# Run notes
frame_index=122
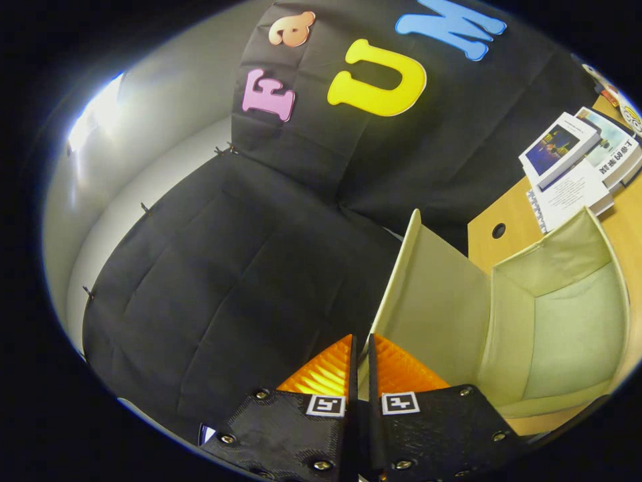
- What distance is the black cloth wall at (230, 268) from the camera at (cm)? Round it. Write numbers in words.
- Seventy-six centimetres.
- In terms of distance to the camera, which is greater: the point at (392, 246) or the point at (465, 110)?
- The point at (392, 246).
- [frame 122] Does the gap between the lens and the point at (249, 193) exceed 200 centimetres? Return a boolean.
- False
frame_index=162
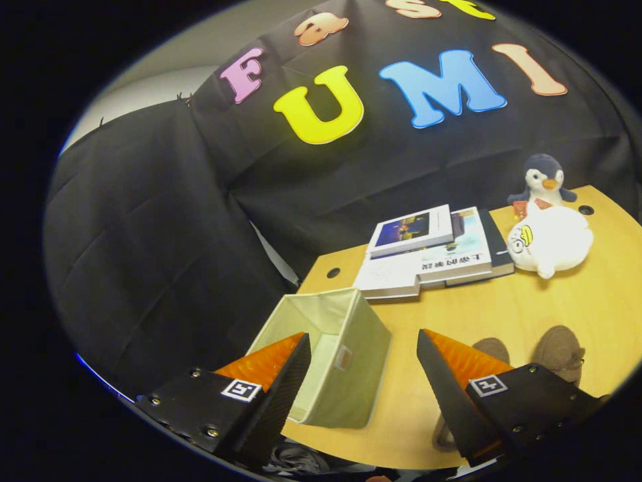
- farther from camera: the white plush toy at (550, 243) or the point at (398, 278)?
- The point at (398, 278).
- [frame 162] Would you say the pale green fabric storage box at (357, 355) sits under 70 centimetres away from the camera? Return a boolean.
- True
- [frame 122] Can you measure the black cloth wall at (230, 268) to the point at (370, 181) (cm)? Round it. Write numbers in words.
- Sixty-eight centimetres.
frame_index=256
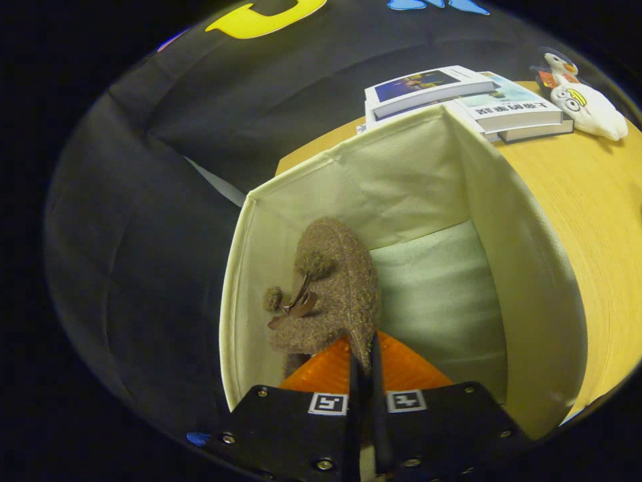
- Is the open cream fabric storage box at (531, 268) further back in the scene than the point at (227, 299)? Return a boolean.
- False
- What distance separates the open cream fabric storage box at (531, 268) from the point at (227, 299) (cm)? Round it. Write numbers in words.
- Twenty centimetres.
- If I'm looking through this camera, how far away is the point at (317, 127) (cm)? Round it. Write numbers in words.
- Sixty centimetres.
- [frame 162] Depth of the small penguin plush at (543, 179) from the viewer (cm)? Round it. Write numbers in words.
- Twenty-seven centimetres.
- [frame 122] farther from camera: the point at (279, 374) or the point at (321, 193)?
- The point at (321, 193).
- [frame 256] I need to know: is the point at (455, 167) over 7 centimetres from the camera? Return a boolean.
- True
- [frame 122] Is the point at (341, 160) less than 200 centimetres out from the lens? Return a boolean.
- True
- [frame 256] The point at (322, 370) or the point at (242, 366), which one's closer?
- The point at (322, 370).
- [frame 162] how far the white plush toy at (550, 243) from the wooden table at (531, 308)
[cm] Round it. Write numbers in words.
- Fifteen centimetres.
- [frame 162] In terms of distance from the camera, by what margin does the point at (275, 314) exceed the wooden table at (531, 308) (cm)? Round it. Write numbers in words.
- Eighteen centimetres.
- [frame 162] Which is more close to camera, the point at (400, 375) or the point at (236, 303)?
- The point at (400, 375).
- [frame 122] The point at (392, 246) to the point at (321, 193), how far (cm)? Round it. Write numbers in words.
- Forty-five centimetres.
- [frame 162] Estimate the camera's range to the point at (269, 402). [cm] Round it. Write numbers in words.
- Seven centimetres.
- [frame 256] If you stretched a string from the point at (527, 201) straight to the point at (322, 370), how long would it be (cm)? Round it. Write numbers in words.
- Thirteen centimetres.
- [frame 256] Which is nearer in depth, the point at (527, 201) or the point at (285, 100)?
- The point at (527, 201).
